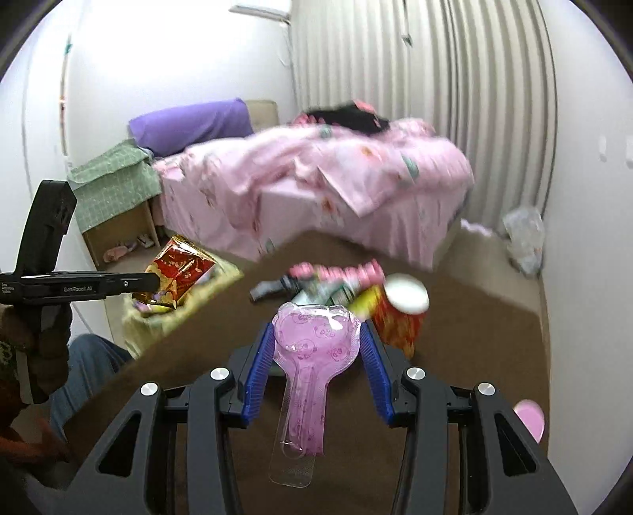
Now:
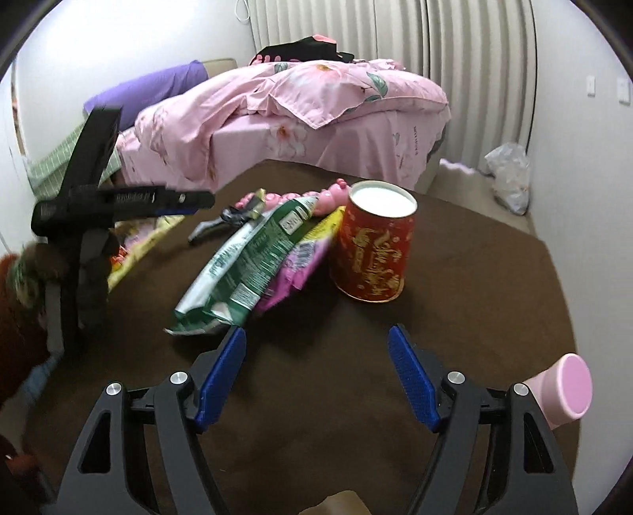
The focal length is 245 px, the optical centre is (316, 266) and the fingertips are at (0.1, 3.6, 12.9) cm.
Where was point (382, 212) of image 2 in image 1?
[407, 310]
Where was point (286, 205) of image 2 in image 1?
[335, 282]
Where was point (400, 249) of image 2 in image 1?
[414, 328]
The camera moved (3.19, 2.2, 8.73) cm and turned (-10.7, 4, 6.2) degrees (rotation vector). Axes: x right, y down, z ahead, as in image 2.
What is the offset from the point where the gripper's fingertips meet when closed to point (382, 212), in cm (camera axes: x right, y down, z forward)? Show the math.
Same point in image 1: (407, 310)
Lens distortion: too large to triangulate
Depth ≈ 15.5 cm
Right of the camera ≈ 4.3 cm
Down from the camera ≈ -3.6 cm
Offset = (right, down, depth) - fingertips = (4.3, -3.6, 15.5) - (0.1, 3.6, 12.9) = (4.2, -7.2, 2.6) cm
Would closing now pinch that exact spot? no
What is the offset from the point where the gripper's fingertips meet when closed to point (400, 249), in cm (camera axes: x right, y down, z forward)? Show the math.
Same point in image 1: (414, 328)
Lens distortion: too large to triangulate
Depth ≈ 17.2 cm
Right of the camera ≈ 6.1 cm
Down from the camera ≈ -1.2 cm
Offset = (right, down, depth) - fingertips = (6.1, -1.2, 17.2) - (0.1, 3.6, 12.9) = (6.0, -4.8, 4.3) cm
Would closing now pinch that exact spot? no
